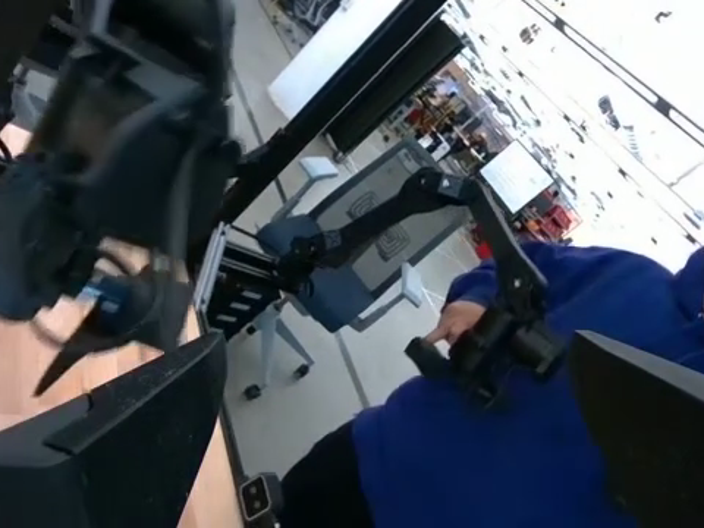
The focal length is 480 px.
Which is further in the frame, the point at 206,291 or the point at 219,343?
the point at 206,291

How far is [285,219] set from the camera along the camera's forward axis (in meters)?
2.002

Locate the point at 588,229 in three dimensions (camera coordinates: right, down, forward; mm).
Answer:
(1976, -287, 3931)

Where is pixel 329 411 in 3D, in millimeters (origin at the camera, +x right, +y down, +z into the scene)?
(-111, 722, 2322)

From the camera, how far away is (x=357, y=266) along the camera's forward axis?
86.57 inches

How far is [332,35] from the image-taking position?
14.616ft

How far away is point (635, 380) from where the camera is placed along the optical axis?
8.4 cm

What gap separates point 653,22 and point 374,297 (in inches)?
131.69

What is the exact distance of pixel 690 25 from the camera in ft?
11.398

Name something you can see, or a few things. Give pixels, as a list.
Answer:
- person [572,383]

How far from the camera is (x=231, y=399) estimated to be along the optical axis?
1.896 metres

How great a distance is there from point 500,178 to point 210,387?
467.7cm

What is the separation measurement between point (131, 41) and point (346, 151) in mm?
4828

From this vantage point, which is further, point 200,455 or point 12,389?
point 12,389

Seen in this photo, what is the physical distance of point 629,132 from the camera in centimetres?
375.4

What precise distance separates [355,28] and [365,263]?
3079mm

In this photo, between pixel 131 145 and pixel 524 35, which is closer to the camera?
pixel 131 145

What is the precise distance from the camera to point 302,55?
4568mm
